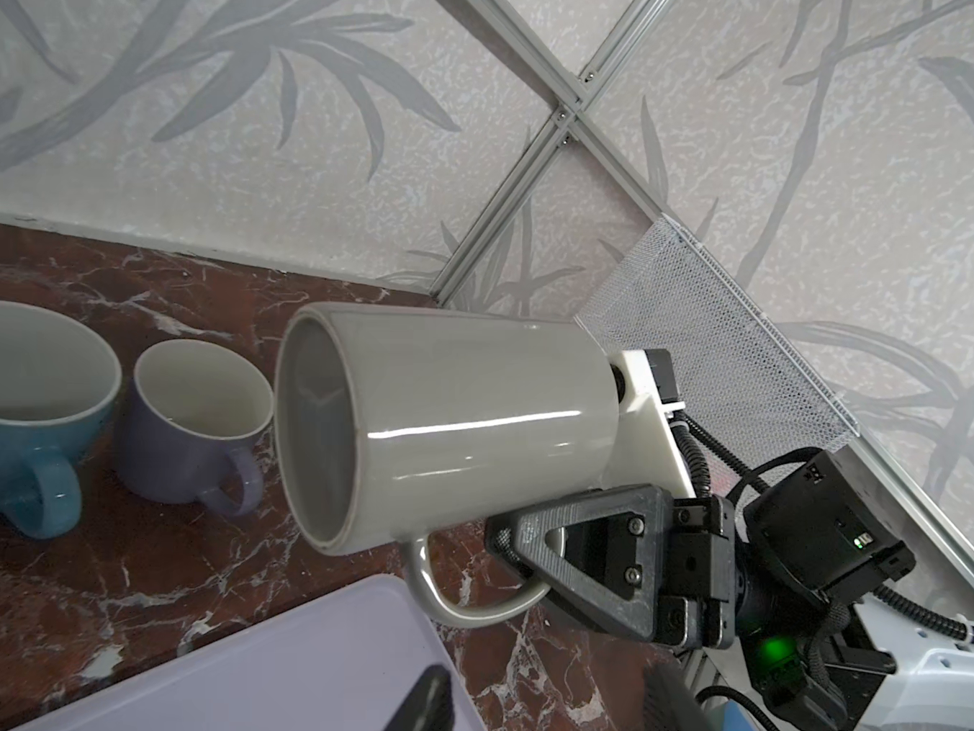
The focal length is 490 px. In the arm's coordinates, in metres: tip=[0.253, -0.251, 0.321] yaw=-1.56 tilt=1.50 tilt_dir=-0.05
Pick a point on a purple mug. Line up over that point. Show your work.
Purple mug: pixel (208, 408)
Spot straight below the gripper: below the picture
Gap right in the picture ≈ -0.136 m
Gap up in the picture ≈ 0.280 m
Picture right, in the arm's axes = (cos(yaw), sin(yaw)) = (cos(-1.56), sin(-1.56)) = (0.011, -1.000)
Picture up, in the arm's axes = (-sin(yaw), cos(yaw)) = (1.000, 0.011)
Move = gap right × picture right + gap up × picture up = -0.136 × (0.011, -1.000) + 0.280 × (1.000, 0.011) = (0.279, 0.139) m
Target = tip + move = (0.253, -0.251) + (0.279, 0.139) = (0.532, -0.112) m
Distance to move = √(0.279² + 0.139²) = 0.312 m
Lined up before moving (within 0.02 m)? 0.312 ≥ 0.02, so no
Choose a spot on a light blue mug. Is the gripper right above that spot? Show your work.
Light blue mug: pixel (6, 375)
Spot straight below the gripper: below the picture
Gap right in the picture ≈ -0.215 m
Gap up in the picture ≈ 0.200 m
Picture right, in the arm's axes = (cos(yaw), sin(yaw)) = (cos(-1.56), sin(-1.56)) = (0.011, -1.000)
Picture up, in the arm's axes = (-sin(yaw), cos(yaw)) = (1.000, 0.011)
Move = gap right × picture right + gap up × picture up = -0.215 × (0.011, -1.000) + 0.200 × (1.000, 0.011) = (0.198, 0.217) m
Target = tip + move = (0.253, -0.251) + (0.198, 0.217) = (0.451, -0.034) m
Distance to move = √(0.198² + 0.217²) = 0.294 m
Lined up (within 0.02 m)? 0.294 ≥ 0.02, so no
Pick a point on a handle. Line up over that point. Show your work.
Handle: pixel (44, 513)
Spot straight below the gripper: below the picture
Gap right in the picture ≈ -0.146 m
Gap up in the picture ≈ 0.135 m
Picture right, in the arm's axes = (cos(yaw), sin(yaw)) = (cos(-1.56), sin(-1.56)) = (0.011, -1.000)
Picture up, in the arm's axes = (-sin(yaw), cos(yaw)) = (1.000, 0.011)
Move = gap right × picture right + gap up × picture up = -0.146 × (0.011, -1.000) + 0.135 × (1.000, 0.011) = (0.133, 0.147) m
Target = tip + move = (0.253, -0.251) + (0.133, 0.147) = (0.386, -0.104) m
Distance to move = √(0.133² + 0.147²) = 0.198 m
Lined up before moving (within 0.02 m)? 0.198 ≥ 0.02, so no
